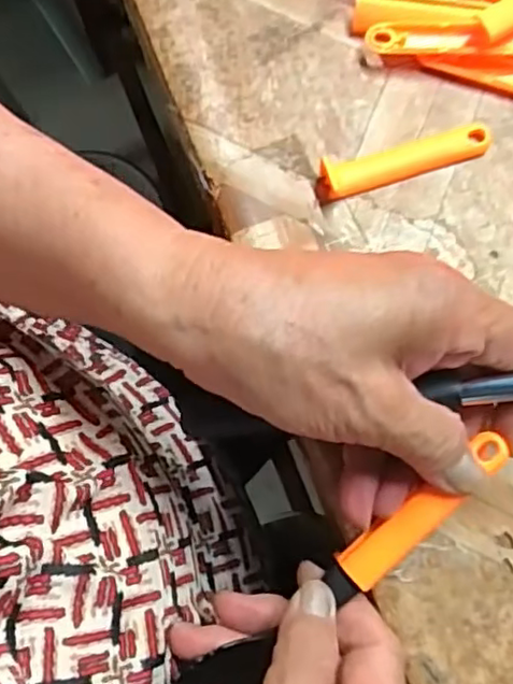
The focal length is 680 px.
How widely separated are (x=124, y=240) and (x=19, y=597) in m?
0.119

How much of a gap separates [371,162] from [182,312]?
0.454 feet

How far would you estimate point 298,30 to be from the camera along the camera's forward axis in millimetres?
322

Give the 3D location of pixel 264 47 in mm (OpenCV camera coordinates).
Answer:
(3, -133, 321)

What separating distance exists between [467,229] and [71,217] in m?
0.172

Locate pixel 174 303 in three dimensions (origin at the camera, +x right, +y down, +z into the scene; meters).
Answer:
(-0.025, -0.011, 0.208)

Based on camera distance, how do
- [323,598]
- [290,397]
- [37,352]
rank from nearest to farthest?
1. [290,397]
2. [323,598]
3. [37,352]

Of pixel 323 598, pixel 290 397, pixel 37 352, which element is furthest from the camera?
pixel 37 352

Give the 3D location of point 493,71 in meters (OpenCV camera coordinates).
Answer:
(0.105, -0.119, 0.311)

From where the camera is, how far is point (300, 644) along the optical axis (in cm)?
22.9

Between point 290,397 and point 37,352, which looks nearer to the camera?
point 290,397

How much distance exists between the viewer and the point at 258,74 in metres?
0.317

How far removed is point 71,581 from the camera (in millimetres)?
230

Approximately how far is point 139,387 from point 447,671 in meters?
0.215

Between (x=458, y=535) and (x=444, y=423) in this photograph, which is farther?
(x=458, y=535)

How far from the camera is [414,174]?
0.304m

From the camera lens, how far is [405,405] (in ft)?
0.709

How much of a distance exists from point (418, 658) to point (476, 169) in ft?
0.680

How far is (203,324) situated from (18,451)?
9.7cm

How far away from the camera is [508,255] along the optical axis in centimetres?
29.5

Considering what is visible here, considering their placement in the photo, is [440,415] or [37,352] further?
[37,352]

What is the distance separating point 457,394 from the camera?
0.238m

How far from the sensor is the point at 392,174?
11.92 inches
